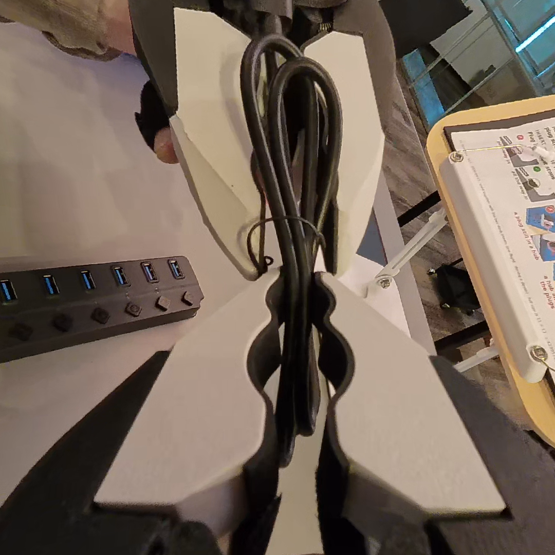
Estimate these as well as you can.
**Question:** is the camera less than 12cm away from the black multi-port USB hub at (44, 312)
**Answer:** no

